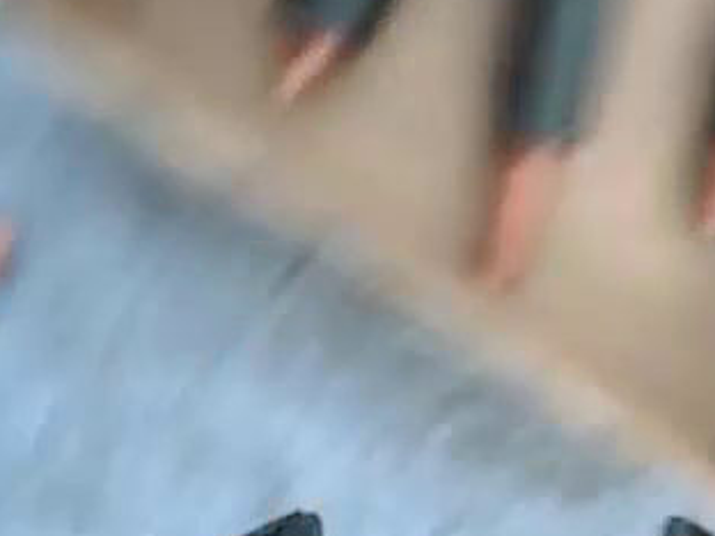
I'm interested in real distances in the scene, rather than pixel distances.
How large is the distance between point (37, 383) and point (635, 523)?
0.411 ft

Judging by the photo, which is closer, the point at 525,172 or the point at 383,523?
the point at 525,172

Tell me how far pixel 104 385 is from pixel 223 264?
35 mm

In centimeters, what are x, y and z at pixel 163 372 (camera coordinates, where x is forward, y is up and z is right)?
(20.7, -2.1, -3.9)

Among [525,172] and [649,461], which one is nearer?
[525,172]

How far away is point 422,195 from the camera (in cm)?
19.8

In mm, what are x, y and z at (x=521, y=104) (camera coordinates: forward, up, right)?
(180, 28, 28)

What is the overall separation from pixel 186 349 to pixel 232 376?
1.1 cm

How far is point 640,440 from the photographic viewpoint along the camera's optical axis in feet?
0.52

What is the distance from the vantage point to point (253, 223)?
0.663ft

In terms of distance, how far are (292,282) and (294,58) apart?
0.04 meters

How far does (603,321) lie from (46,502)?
0.12m

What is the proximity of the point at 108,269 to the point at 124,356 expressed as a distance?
18mm

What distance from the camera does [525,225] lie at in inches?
7.73

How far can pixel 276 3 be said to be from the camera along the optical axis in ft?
0.60

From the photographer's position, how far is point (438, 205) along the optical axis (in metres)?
0.20

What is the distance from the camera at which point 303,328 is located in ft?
0.67

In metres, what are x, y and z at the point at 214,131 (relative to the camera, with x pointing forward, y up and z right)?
(0.152, 0.020, -0.021)

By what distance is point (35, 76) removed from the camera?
0.654 ft

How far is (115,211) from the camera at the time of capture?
20.3 cm
